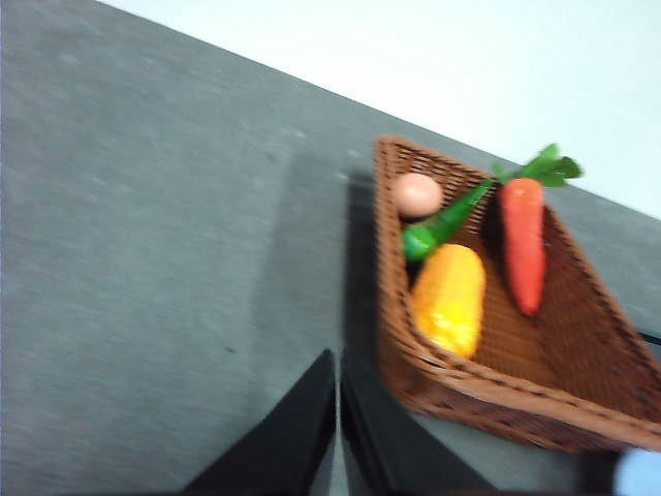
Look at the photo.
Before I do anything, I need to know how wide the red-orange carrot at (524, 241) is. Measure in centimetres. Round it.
3
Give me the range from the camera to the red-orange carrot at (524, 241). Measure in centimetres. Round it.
42
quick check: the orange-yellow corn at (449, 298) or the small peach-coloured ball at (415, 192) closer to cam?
orange-yellow corn
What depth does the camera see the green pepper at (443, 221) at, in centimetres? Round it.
41
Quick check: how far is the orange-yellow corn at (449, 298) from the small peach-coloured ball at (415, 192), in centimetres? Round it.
17
